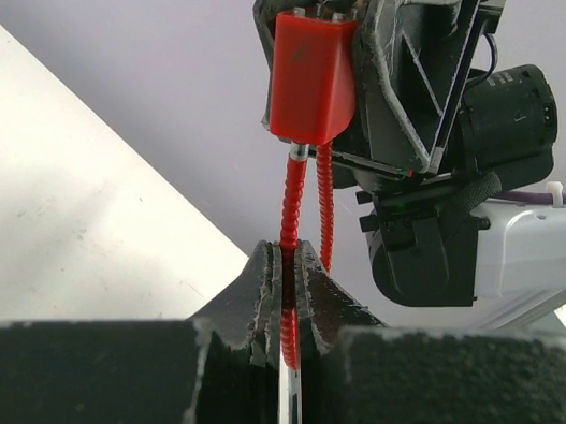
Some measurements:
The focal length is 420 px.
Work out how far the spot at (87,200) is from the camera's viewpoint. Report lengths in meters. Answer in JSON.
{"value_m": 0.380}
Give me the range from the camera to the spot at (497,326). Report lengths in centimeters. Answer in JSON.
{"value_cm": 65.9}
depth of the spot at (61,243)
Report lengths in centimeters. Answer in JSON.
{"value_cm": 32.6}
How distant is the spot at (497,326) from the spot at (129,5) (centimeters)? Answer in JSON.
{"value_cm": 68.9}
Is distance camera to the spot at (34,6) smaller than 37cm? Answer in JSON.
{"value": false}
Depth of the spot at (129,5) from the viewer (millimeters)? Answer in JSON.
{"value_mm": 479}
